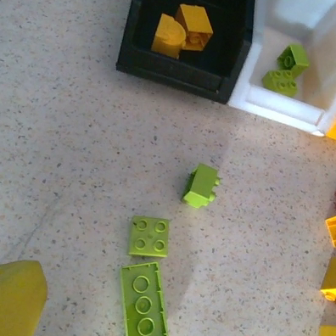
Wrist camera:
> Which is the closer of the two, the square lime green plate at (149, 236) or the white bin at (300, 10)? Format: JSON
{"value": "square lime green plate"}
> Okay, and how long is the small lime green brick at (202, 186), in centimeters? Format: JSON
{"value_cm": 4.1}
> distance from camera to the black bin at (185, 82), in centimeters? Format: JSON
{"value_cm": 33.1}
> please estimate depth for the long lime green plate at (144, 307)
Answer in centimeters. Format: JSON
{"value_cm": 26.4}
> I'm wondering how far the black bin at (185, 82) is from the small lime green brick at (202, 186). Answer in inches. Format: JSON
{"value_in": 4.2}
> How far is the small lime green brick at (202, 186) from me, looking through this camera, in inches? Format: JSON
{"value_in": 11.8}
